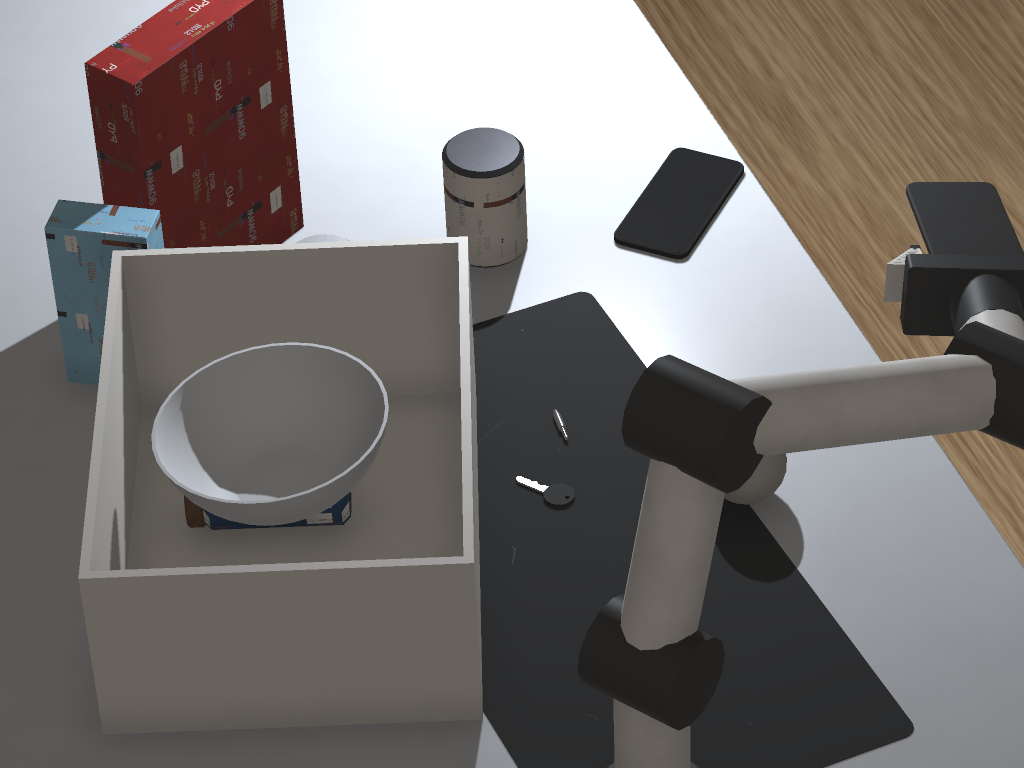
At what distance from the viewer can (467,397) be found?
281.5 cm

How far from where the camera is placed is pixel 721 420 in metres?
2.44

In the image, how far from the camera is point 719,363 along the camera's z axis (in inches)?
122.02

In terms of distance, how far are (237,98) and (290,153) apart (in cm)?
11.4

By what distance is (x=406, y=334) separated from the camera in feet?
9.94

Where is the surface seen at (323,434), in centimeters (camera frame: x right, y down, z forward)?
(-15.6, 4.2, 292.1)

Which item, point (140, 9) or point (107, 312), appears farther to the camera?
point (140, 9)

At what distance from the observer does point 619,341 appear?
312.6cm

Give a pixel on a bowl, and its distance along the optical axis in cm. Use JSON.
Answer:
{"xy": [272, 432], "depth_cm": 293.1}

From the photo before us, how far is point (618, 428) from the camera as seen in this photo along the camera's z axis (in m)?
3.04

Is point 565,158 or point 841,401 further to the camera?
point 565,158

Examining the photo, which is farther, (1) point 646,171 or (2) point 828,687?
(1) point 646,171

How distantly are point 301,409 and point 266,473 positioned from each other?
0.07 metres

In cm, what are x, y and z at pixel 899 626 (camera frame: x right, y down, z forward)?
(31.3, 19.6, 284.3)

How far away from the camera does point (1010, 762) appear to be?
272.6 centimetres

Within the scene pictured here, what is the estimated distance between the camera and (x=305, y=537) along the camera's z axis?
9.652ft

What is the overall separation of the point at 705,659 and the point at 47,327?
0.87 m

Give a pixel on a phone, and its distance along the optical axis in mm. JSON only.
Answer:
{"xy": [962, 219], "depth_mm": 2823}

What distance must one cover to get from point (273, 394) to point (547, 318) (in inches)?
12.81
